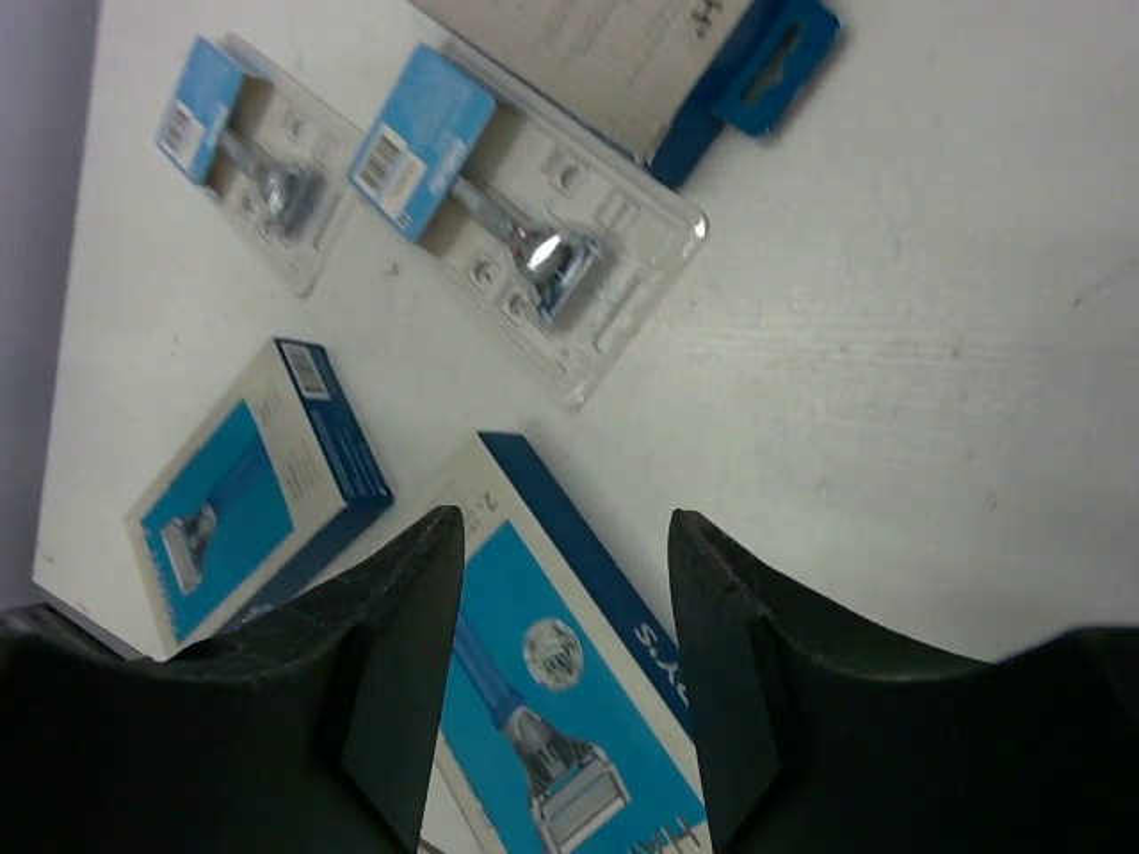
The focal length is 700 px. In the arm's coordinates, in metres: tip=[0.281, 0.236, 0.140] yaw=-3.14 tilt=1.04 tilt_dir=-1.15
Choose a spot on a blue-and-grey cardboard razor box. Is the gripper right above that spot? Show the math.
Blue-and-grey cardboard razor box: pixel (654, 75)
Where the gripper would land: (765, 487)
Gap right in the image ~ -0.031 m
Gap up in the image ~ 0.156 m
Image right, in the arm's axes = (cos(yaw), sin(yaw)) = (cos(-3.14), sin(-3.14)) = (-1.000, -0.002)
Image up, in the arm's axes = (-sin(yaw), cos(yaw)) = (0.002, -1.000)
Move = gap right * image right + gap up * image up = -0.031 * (-1.000, -0.002) + 0.156 * (0.002, -1.000) = (0.031, -0.156) m
Target = tip + move = (0.281, 0.236) + (0.031, -0.156) = (0.312, 0.080) m
Distance to move = sqrt(0.031**2 + (-0.156)**2) = 0.159 m
Lined up (within 0.02 m)? 0.159 >= 0.02, so no
